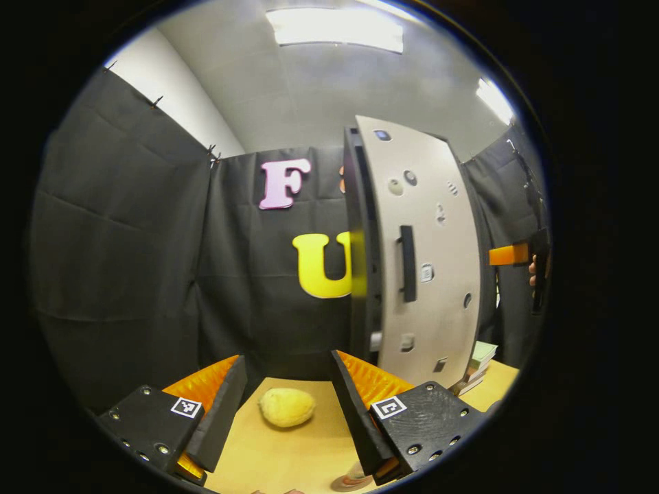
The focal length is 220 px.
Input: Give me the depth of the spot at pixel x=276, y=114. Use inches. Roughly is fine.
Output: 99 inches, roughly.
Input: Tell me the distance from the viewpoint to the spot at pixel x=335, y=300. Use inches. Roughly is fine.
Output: 36 inches or so.
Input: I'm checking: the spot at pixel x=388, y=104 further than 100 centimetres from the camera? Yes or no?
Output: yes
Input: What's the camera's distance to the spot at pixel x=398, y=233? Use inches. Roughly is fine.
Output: 18 inches, roughly.
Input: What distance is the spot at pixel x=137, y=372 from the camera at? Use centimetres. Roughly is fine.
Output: It's roughly 46 centimetres from the lens.
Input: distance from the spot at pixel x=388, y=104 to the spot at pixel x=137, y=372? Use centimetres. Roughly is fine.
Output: That's roughly 366 centimetres.
